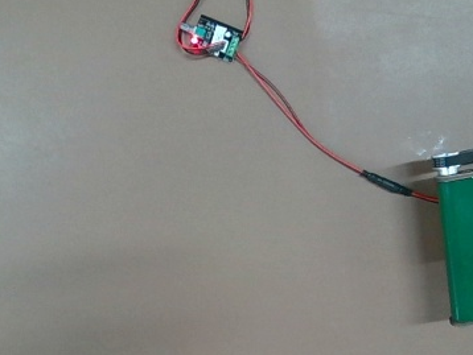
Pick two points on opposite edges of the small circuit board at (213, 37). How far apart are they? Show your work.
Real size ~ 4.9 cm
Edges: (194, 29), (237, 47)
Apparent size = sqrt((237 - 194)**2 + (47 - 29)**2) = 47 px
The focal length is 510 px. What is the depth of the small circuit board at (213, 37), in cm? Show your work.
Depth = focal length * real size / apparent size = 510 * 4.9 / 47 = 53.2 cm
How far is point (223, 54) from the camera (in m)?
0.548
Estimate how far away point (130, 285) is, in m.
0.607
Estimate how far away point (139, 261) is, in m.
0.602
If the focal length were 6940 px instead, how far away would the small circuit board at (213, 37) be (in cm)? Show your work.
Depth = focal length * real size / apparent size = 6940 * 4.9 / 47 = 723.5 cm
